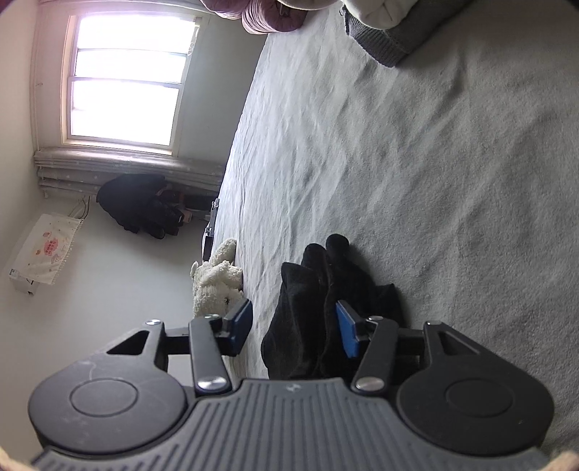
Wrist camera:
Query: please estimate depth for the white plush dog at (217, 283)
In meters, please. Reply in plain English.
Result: The z-distance from the camera to the white plush dog at (217, 283) is 0.55 metres.
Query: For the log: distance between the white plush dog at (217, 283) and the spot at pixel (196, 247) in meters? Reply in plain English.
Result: In the real scene, the white plush dog at (217, 283) and the spot at pixel (196, 247) are separated by 2.15 metres, point to point.
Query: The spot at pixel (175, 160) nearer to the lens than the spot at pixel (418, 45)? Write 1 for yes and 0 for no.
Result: 0
